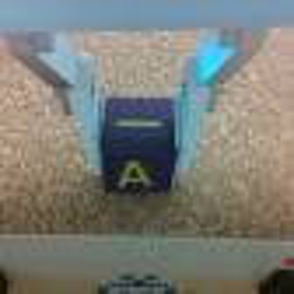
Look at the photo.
### Estimate the purple block at (138, 152)'s real width, not how big it looks in the image.
roughly 3.4 cm

### Tell me how far into the scene the purple block at (138, 152) sits, measured from the camera.
About 18.0 cm from the camera.

### So how long's the purple block at (138, 152)?
My estimate is 5.1 cm.

